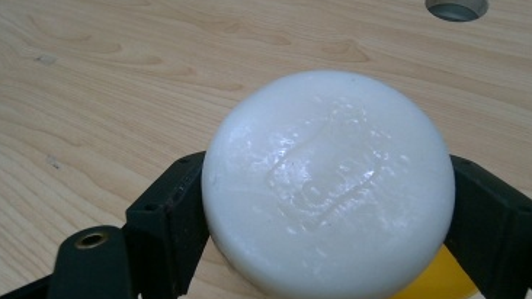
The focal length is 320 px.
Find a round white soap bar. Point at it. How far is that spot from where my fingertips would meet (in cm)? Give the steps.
Where the fingertips would meet: pixel (319, 179), depth ≈ 11.2 cm
Round white soap bar: pixel (327, 171), depth ≈ 7.6 cm
Ahead = object depth - fingertip depth = 7.6 - 11.2 = -3.6 cm
Right of the fingertips ≈ -0.1 cm
Down from the fingertips ≈ -0.4 cm
Distance = √(ahead² + right² + down²) = √((-3.6)² + (-0.1)² + (-0.4)²) = 3.6 cm
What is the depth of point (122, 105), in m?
0.251
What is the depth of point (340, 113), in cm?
8.3
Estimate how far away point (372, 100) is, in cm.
8.5
